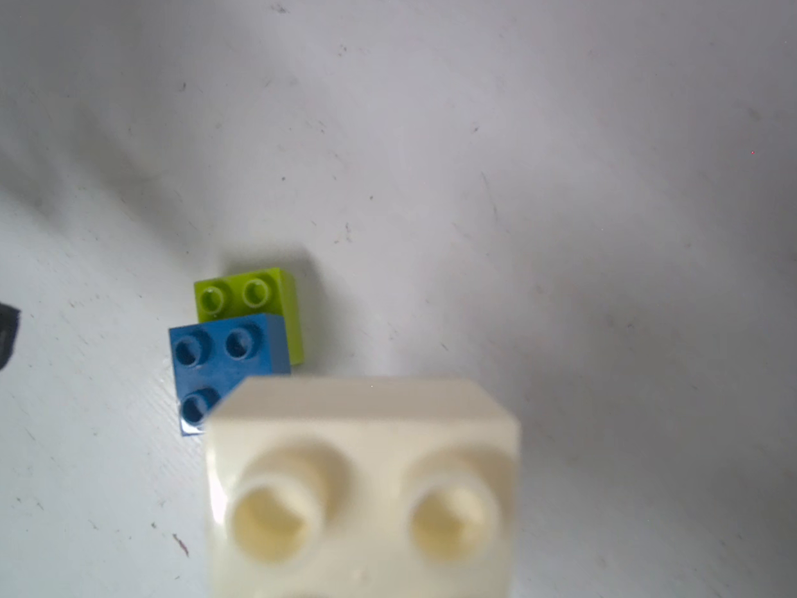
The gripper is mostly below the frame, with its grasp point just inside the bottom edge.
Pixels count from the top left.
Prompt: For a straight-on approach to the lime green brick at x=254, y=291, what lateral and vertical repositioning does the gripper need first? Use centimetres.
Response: 3.2 cm left / 3.9 cm up

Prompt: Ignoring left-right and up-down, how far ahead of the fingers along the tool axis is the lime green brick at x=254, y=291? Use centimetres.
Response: 7.5 cm

